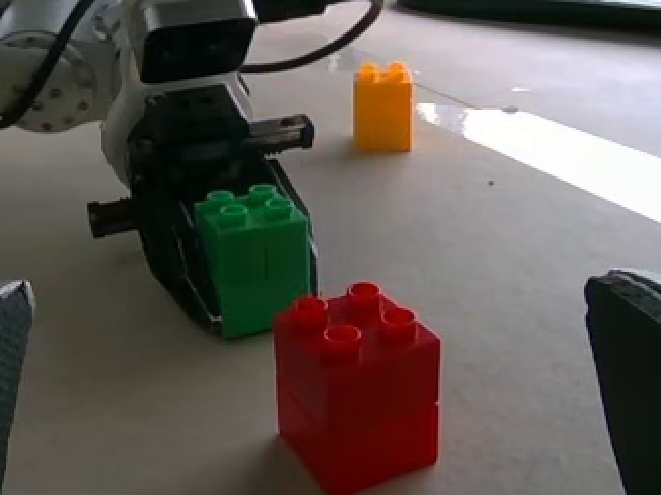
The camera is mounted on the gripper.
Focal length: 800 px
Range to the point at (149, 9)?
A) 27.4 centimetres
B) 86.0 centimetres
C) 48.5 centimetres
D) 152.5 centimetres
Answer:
A) 27.4 centimetres
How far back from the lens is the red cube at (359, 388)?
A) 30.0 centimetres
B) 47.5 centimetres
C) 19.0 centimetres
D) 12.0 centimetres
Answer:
C) 19.0 centimetres
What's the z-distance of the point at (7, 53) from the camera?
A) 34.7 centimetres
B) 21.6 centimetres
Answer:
A) 34.7 centimetres
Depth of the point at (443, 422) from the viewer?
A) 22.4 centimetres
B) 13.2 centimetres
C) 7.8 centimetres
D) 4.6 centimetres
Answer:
A) 22.4 centimetres
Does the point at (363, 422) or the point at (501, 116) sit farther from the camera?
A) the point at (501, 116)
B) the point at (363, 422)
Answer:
A) the point at (501, 116)
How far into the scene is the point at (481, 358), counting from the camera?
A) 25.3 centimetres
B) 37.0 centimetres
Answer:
A) 25.3 centimetres
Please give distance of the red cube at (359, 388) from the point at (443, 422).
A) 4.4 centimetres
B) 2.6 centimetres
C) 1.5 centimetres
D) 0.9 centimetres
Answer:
A) 4.4 centimetres
